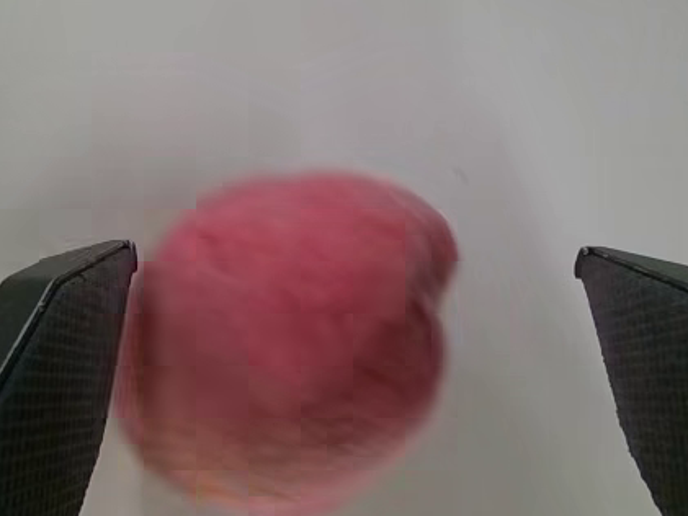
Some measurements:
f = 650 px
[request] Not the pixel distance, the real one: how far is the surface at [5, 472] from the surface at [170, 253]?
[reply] I get 5 cm.
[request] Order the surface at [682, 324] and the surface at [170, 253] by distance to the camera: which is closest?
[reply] The closer one is the surface at [682, 324].
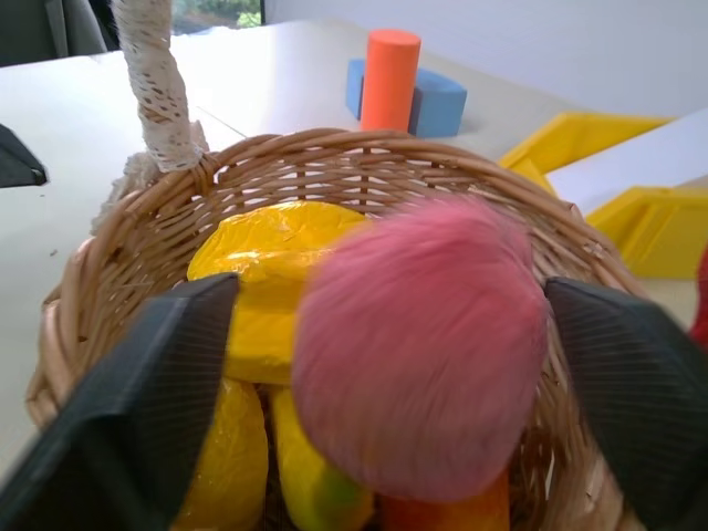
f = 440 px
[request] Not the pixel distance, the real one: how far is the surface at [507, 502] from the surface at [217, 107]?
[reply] I get 47 cm.
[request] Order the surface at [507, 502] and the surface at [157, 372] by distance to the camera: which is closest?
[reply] The closer one is the surface at [157, 372].
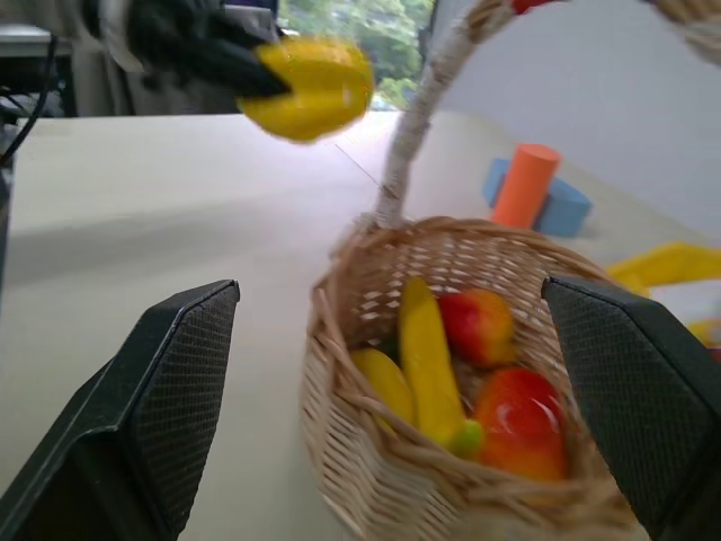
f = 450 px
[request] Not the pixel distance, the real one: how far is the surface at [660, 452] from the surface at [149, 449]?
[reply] I get 7 cm.
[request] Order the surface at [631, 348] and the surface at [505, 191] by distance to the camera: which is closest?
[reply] The closer one is the surface at [631, 348].
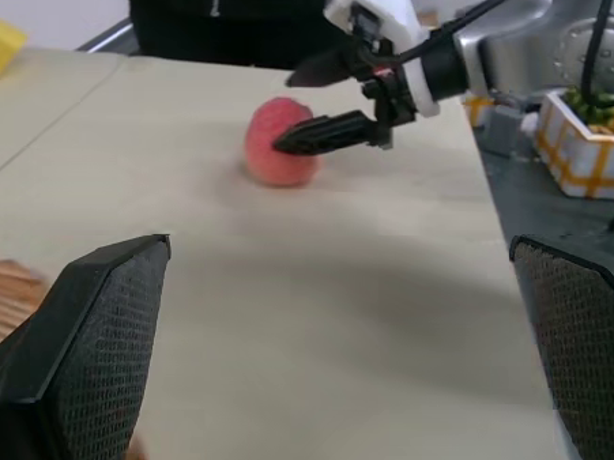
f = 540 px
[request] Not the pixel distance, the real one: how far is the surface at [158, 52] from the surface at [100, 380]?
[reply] I get 89 cm.
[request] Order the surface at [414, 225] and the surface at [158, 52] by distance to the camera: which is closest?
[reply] The closer one is the surface at [414, 225].
